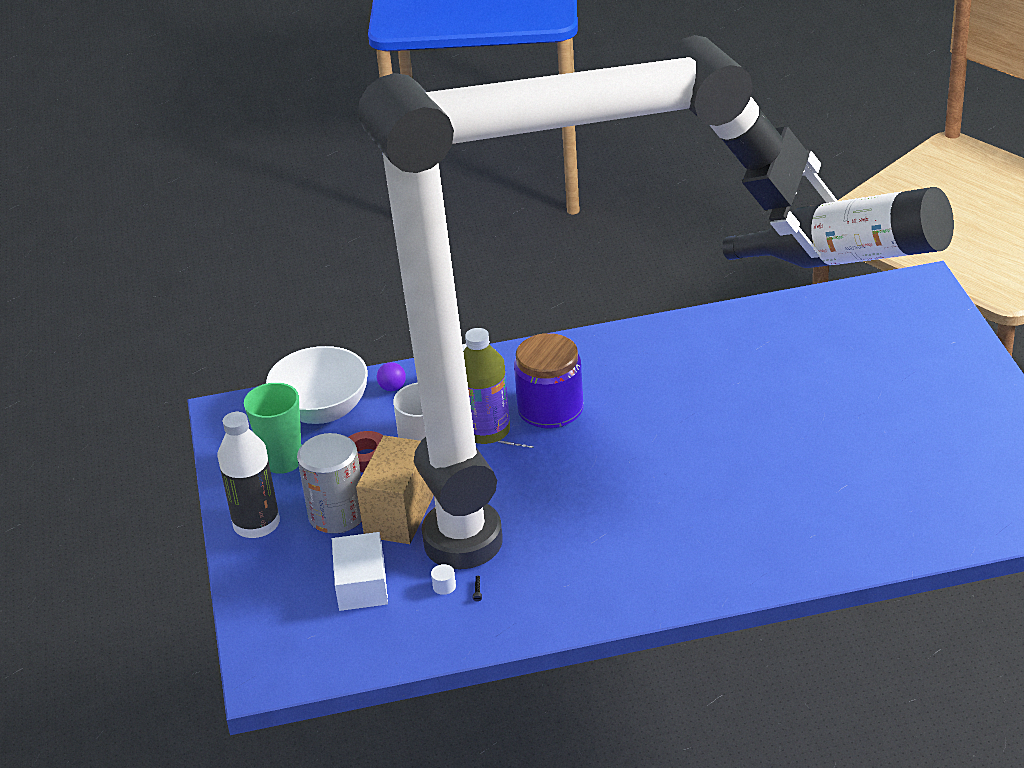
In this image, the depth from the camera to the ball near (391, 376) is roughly 2.53 meters.
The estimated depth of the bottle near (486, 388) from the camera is 2.40 meters.
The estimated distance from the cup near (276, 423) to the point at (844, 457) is 0.73 meters.
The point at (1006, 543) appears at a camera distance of 2.25 meters.
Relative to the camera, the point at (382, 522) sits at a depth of 2.31 meters.
